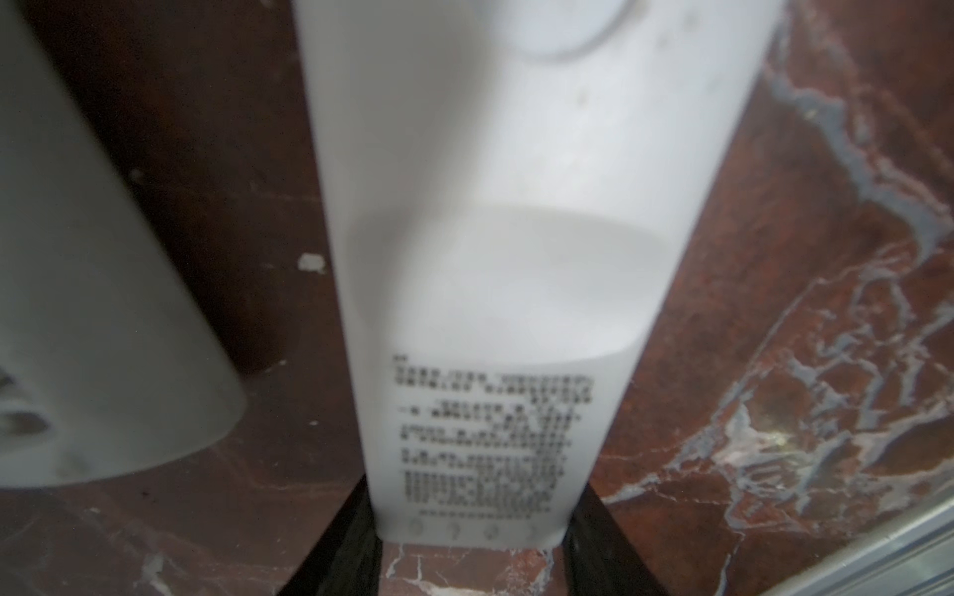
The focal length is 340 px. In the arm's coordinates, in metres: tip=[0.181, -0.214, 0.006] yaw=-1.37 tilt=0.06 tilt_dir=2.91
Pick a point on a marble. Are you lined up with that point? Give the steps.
Marble: at (783, 427)
Spot straight below the gripper: (472, 479)
Gap right in the image ≈ 0.078 m
Gap up in the image ≈ 0.023 m
Image right, in the arm's axes = (cos(yaw), sin(yaw)) = (cos(-1.37), sin(-1.37)) = (0.199, -0.980)
Image up, in the arm's axes = (-sin(yaw), cos(yaw)) = (0.980, 0.199)
Move = gap right × image right + gap up × image up = 0.078 × (0.199, -0.980) + 0.023 × (0.980, 0.199) = (0.038, -0.072) m
New position = tip + move = (0.181, -0.214) + (0.038, -0.072) = (0.219, -0.286) m
Length of the move = √(0.038² + (-0.072)²) = 0.081 m
Lined up (within 0.02 m)? 0.081 ≥ 0.02, so no
